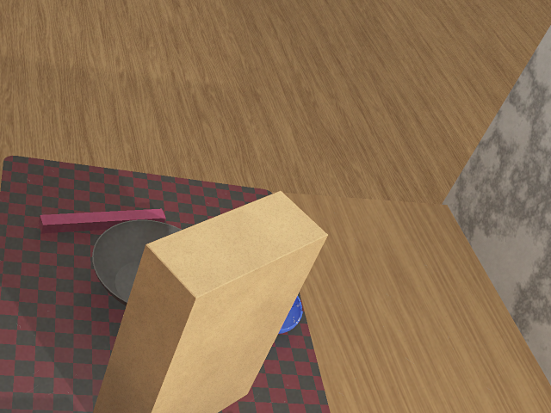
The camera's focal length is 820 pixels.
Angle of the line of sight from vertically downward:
52 deg
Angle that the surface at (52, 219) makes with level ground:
1 deg
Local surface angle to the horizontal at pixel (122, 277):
0 deg
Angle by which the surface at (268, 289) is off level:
90 deg
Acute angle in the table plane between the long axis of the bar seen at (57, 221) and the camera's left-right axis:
24 deg
